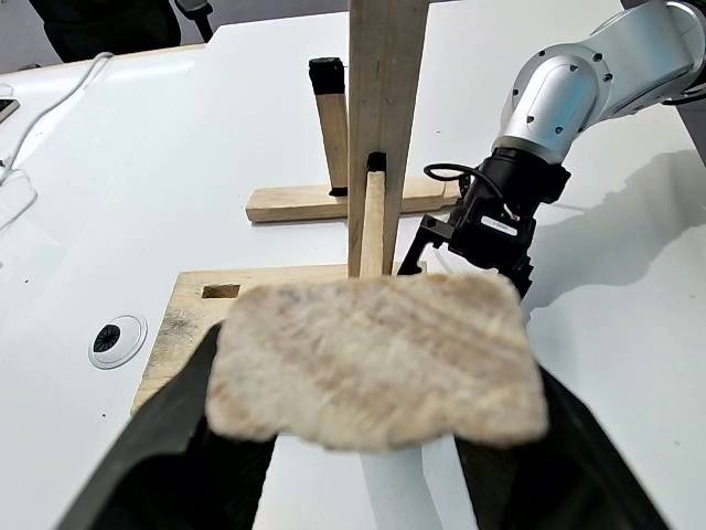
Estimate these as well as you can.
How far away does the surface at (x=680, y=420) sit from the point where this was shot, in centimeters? Its depth is about 22 cm.
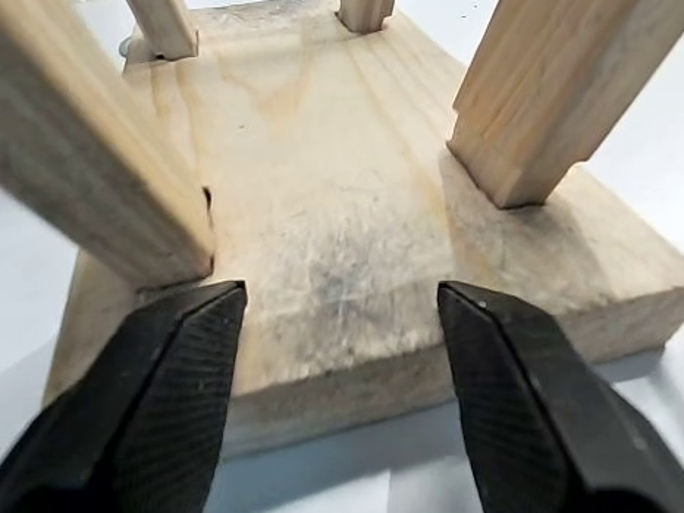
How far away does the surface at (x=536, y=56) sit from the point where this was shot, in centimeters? Its depth is about 11 cm.
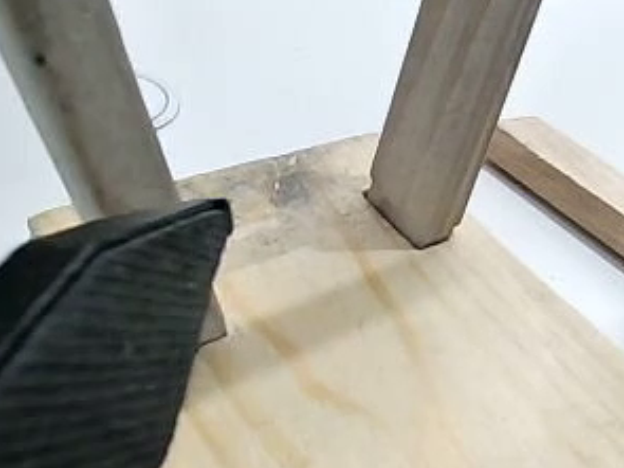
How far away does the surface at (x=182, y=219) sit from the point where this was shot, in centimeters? Its depth is about 9 cm.
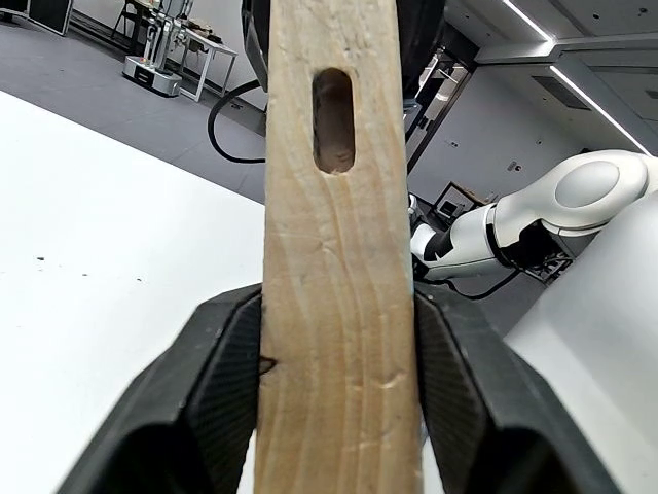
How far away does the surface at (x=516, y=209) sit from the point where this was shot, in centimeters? Its depth is about 34 cm.
